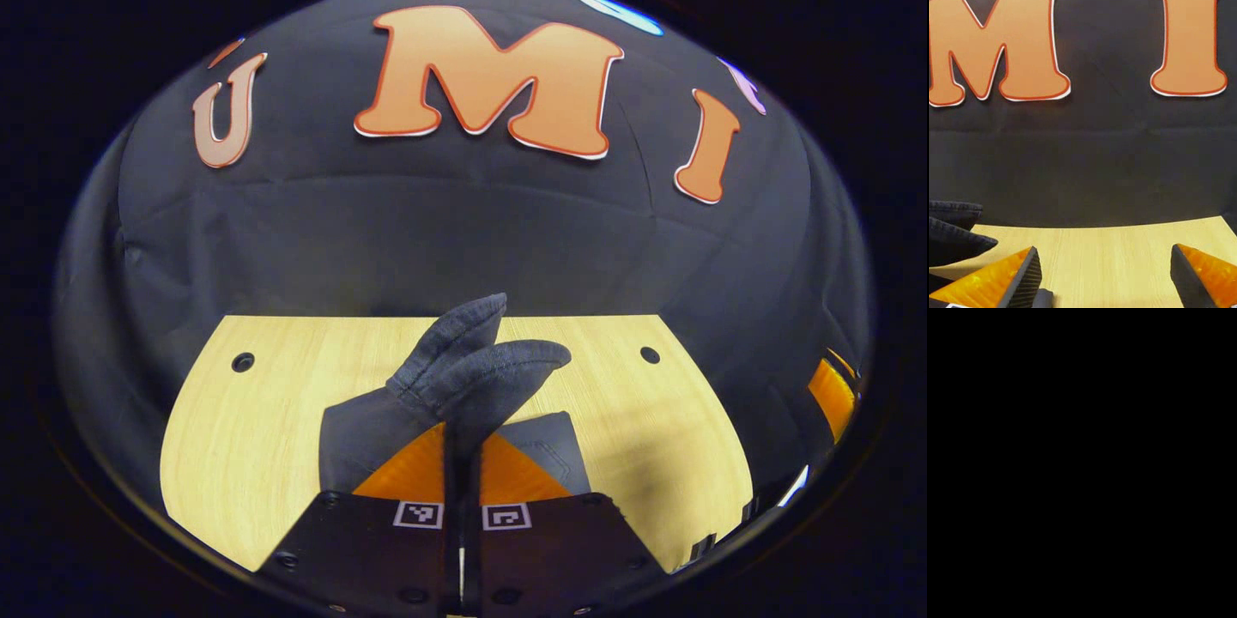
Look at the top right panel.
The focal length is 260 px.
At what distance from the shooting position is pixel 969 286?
98 millimetres

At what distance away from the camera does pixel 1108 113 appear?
0.508m

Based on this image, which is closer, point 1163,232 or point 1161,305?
point 1161,305

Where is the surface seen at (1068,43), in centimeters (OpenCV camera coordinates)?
(-3.0, -23.6, 44.0)

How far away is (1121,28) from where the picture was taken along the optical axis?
419 millimetres

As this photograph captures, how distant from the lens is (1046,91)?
49.1 cm

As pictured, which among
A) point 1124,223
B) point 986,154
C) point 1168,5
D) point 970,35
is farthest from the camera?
point 1124,223

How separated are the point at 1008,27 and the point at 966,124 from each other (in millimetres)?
264

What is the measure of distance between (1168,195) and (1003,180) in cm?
41.7

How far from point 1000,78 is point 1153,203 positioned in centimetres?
49.7

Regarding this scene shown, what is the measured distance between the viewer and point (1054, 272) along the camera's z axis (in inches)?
20.22

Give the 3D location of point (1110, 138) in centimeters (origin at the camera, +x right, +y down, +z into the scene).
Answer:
(5.8, -3.7, 53.6)

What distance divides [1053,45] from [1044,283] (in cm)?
55.1

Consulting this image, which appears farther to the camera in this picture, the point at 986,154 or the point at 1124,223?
the point at 1124,223

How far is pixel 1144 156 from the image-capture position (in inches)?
21.83

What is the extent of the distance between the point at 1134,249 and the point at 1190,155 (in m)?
0.289

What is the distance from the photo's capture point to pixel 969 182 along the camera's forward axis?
62.9cm

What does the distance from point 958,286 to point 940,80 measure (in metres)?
0.545

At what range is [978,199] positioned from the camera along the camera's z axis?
0.654 m

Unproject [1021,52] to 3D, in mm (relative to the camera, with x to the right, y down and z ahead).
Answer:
(-123, -224, 453)

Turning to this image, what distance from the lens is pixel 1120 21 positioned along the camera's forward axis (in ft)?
1.352

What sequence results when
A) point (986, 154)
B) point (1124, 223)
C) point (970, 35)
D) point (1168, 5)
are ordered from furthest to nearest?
point (1124, 223) > point (986, 154) > point (970, 35) > point (1168, 5)

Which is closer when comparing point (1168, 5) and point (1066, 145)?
point (1168, 5)
